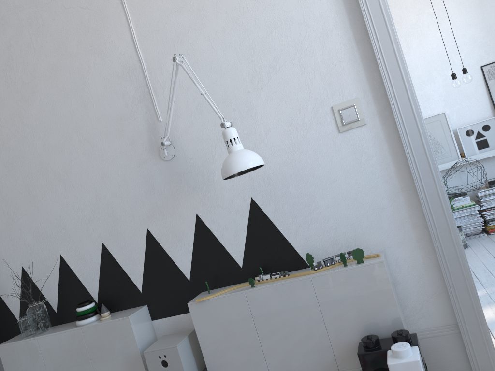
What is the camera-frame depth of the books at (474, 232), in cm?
425.0
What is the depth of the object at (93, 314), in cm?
244.3
